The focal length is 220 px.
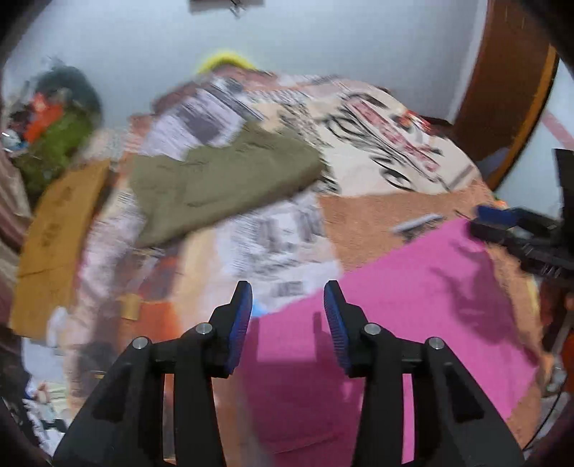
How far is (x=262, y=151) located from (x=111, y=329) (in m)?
0.335

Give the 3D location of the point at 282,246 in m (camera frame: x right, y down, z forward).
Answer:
(-0.006, 0.017, 0.254)

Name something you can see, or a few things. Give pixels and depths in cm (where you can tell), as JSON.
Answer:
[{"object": "pink pants", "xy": [412, 305], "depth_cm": 17.5}, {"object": "printed bedspread", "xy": [280, 234], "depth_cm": 26.9}, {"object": "brown cardboard sheet", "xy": [53, 230]}]

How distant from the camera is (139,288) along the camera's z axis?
0.235 m

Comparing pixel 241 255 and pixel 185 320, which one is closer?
pixel 185 320

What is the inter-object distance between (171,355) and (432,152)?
530 millimetres

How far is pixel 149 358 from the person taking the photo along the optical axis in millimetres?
57

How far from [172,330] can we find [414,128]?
1.901 feet

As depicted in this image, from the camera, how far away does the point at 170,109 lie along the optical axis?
1.501 feet

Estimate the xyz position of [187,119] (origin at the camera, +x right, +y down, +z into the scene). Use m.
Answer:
(-0.242, -0.269, 0.444)

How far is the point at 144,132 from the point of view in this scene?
610 mm

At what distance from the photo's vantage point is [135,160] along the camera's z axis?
0.316 meters

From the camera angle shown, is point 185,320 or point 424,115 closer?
point 185,320

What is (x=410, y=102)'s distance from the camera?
148.2 centimetres

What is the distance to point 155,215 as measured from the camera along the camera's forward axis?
28.7cm

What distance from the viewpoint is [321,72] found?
46.66 inches

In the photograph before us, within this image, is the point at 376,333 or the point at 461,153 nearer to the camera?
the point at 376,333

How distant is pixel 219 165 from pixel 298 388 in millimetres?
318
